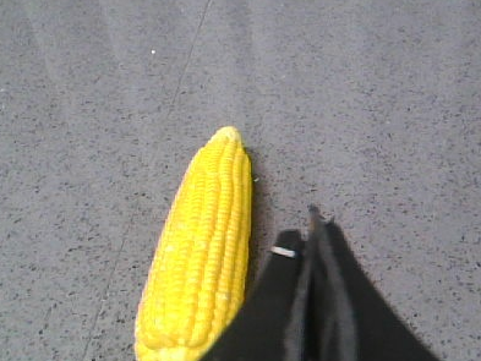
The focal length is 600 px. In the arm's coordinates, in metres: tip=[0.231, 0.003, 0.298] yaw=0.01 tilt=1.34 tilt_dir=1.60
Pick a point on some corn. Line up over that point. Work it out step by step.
Corn: at (195, 289)
Where the gripper would land: below the image
Gap right in the image ~ -0.067 m
Gap up in the image ~ 0.114 m
Image right, in the arm's axes = (cos(yaw), sin(yaw)) = (cos(0.01), sin(0.01)) = (1.000, 0.010)
Image up, in the arm's axes = (-sin(yaw), cos(yaw)) = (-0.010, 1.000)
Move = gap right * image right + gap up * image up = -0.067 * (1.000, 0.010) + 0.114 * (-0.010, 1.000) = (-0.068, 0.113) m
Goal = tip + move = (0.231, 0.003) + (-0.068, 0.113) = (0.163, 0.116) m
Length of the move = sqrt((-0.068)**2 + 0.113**2) = 0.132 m
Lined up before moving (within 0.02 m)? 0.132 >= 0.02, so no
